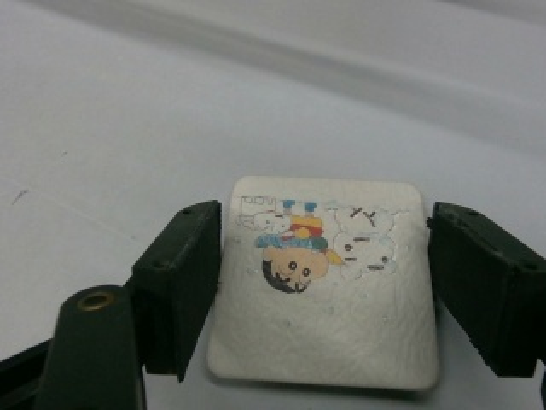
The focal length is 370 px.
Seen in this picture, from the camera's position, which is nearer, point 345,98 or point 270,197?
point 270,197

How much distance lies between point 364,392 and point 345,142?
0.257 feet

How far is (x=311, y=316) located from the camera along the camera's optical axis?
86mm

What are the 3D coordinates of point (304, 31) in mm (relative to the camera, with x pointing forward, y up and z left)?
(154, 72, -13)

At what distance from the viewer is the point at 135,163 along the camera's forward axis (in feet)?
0.421

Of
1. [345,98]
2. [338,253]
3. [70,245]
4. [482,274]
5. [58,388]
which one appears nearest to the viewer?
[58,388]

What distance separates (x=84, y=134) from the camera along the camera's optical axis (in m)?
0.135

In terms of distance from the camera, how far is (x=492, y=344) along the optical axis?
0.222 ft

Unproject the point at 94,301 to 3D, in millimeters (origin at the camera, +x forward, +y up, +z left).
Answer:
(65, -17, 30)

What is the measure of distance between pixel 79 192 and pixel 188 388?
7.5cm

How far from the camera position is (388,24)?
154 mm

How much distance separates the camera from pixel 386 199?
0.097 metres

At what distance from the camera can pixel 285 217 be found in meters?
0.096

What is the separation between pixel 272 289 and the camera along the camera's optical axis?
3.50 inches

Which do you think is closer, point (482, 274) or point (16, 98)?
point (482, 274)

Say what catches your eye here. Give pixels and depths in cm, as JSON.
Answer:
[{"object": "white cartoon-printed card", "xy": [328, 299], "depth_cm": 8.7}]

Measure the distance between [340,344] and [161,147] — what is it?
0.088 metres
